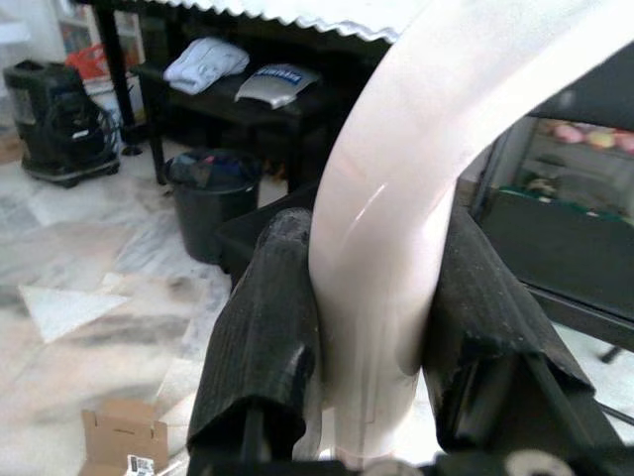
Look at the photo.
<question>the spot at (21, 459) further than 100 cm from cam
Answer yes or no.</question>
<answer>No.</answer>
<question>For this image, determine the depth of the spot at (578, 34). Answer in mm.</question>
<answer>Around 67 mm.</answer>
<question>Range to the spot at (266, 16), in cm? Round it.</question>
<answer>Around 105 cm.</answer>
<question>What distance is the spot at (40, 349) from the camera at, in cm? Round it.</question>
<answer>Around 89 cm.</answer>
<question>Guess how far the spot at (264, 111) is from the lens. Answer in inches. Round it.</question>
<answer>Around 41 in.</answer>
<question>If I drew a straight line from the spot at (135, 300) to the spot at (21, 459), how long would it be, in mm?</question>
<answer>Around 381 mm.</answer>
